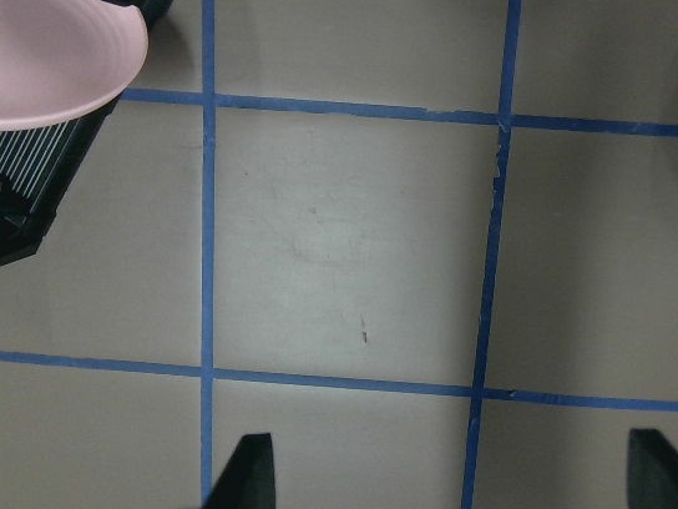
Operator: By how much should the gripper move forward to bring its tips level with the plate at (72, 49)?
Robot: Around 272 mm.
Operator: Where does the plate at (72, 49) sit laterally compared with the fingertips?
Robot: Left by 251 mm.
